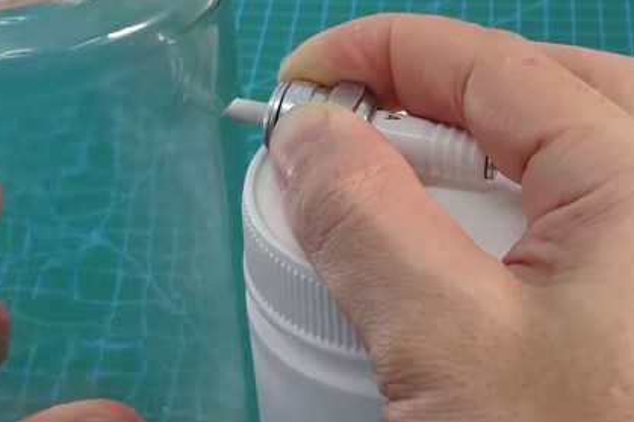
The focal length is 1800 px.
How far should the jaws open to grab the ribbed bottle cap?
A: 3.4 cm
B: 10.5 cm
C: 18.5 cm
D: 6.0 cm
D
